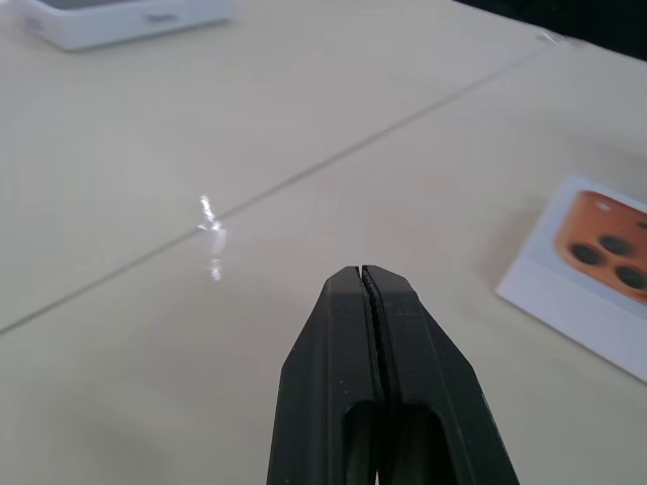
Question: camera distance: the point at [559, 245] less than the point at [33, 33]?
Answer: yes

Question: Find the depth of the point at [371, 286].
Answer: approximately 3.1 inches

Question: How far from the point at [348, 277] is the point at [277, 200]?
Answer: approximately 5.6 inches

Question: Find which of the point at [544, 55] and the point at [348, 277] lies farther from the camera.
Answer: the point at [544, 55]

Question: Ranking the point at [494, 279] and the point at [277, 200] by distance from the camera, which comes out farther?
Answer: the point at [277, 200]

